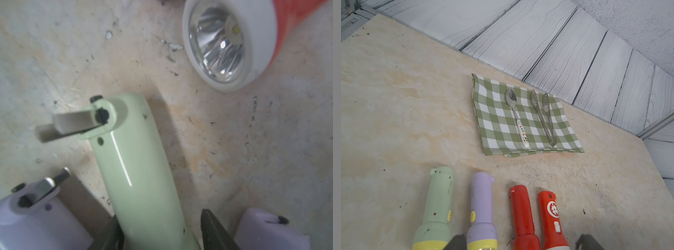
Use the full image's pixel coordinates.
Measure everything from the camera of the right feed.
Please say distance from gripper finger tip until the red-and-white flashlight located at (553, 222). 25.0cm.
